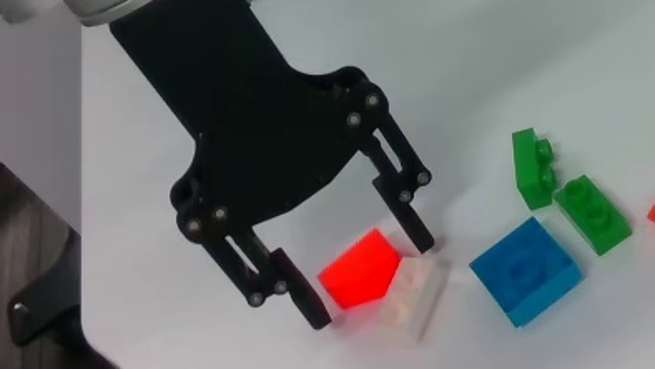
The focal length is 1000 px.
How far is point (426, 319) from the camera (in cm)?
39.4
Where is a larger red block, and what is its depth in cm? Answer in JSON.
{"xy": [359, 268], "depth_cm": 40.9}
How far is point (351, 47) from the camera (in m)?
0.552
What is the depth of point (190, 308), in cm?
45.8
